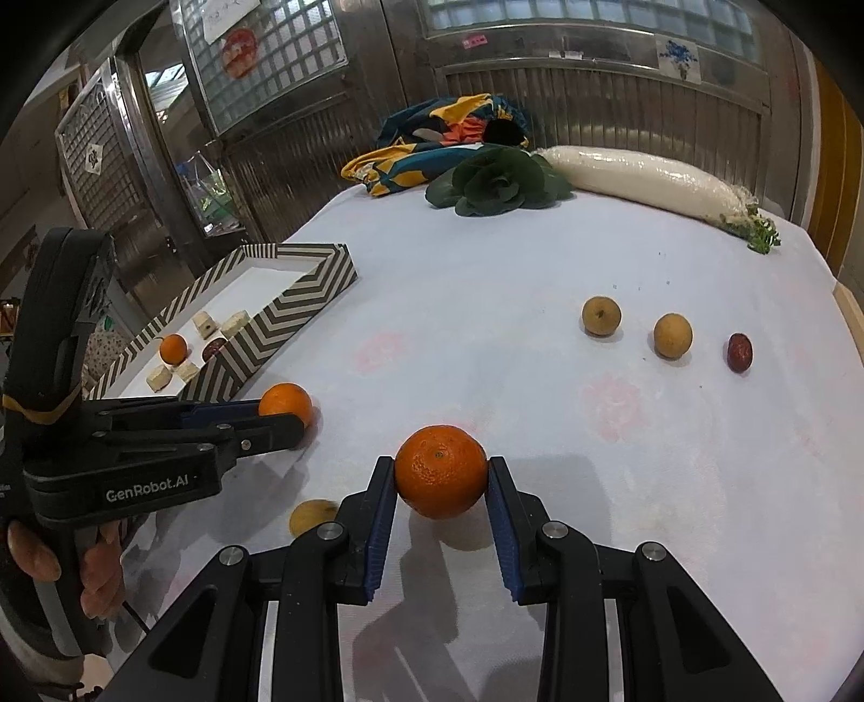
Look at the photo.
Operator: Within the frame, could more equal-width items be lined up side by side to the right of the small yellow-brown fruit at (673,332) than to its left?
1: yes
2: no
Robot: 2: no
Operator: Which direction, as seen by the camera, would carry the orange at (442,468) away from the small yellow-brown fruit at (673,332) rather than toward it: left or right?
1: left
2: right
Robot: 1: left
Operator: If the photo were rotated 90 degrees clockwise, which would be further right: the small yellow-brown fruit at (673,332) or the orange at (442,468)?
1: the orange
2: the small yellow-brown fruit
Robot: 2: the small yellow-brown fruit
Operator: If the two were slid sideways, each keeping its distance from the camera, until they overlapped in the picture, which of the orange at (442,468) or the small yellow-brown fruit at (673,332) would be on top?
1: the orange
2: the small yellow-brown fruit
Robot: 1: the orange
